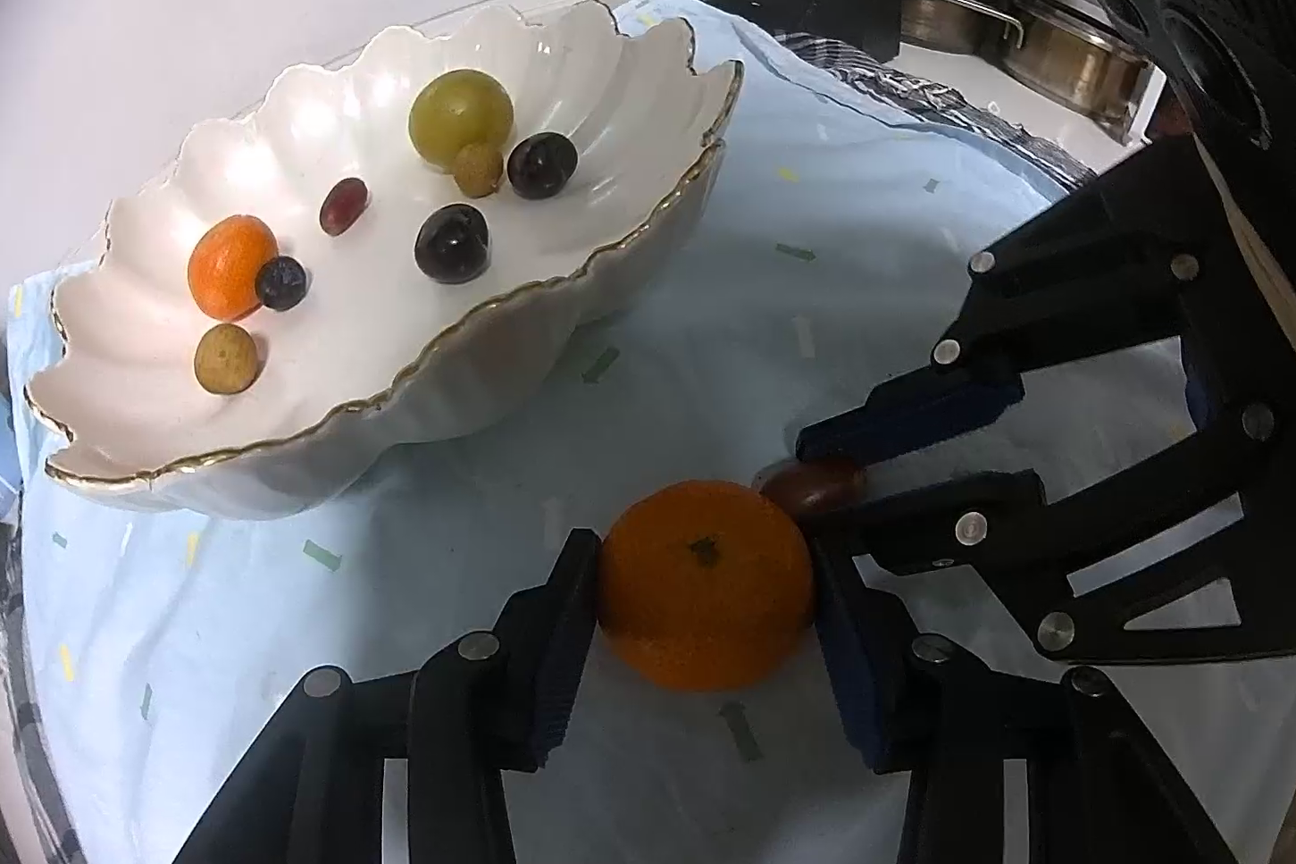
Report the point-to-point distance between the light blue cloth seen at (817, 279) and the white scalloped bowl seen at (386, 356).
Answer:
about 153 mm
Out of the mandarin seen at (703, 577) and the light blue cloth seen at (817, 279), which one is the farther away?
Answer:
the light blue cloth
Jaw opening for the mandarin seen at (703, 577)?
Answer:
about 42 mm
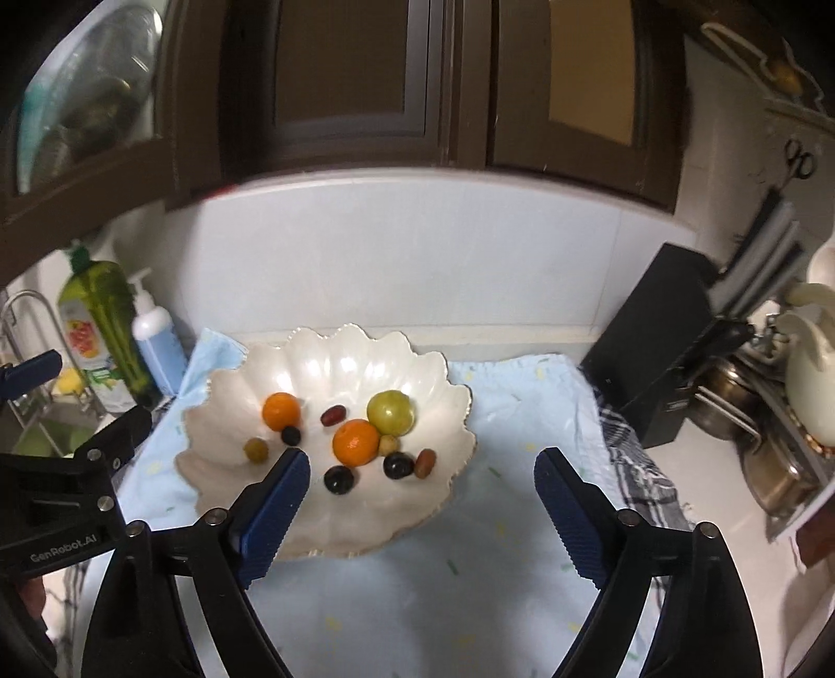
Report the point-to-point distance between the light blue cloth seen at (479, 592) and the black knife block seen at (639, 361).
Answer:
about 296 mm
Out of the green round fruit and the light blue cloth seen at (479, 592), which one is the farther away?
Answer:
the green round fruit
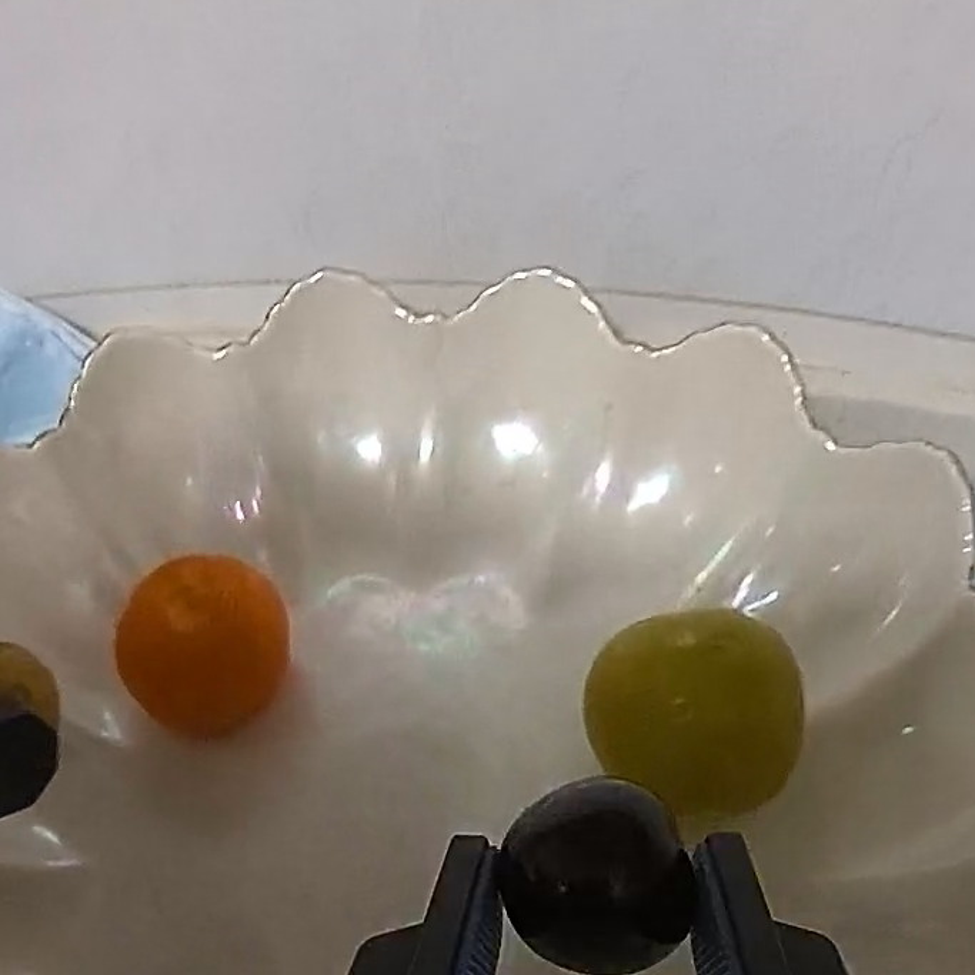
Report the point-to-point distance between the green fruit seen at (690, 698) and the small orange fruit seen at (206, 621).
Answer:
about 112 mm
